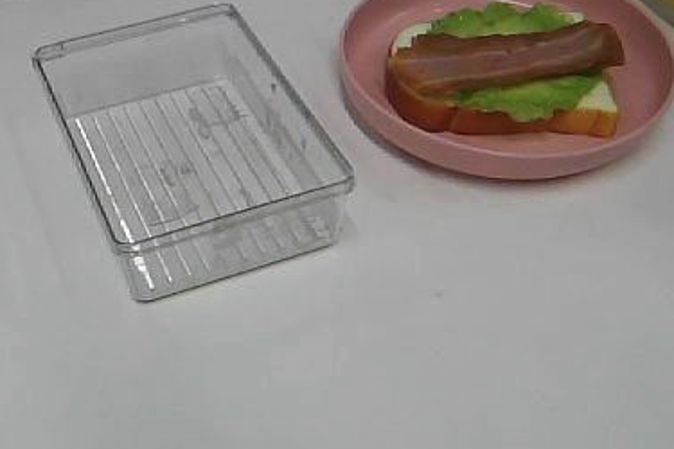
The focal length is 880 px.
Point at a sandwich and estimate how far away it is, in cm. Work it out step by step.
Position in the image: (496, 69)
Edges: (387, 66), (608, 69)
Size in the image = √((608 - 387)² + (69 - 66)²) = 221 px
True size ≈ 13.6 cm
Distance from the camera = focal length · true size / size in the image = 880 · 13.6 / 221 = 54.2 cm
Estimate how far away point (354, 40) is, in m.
0.60
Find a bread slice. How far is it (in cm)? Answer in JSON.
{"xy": [595, 114], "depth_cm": 53.3}
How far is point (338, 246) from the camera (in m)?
0.50
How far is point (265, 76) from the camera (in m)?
0.54
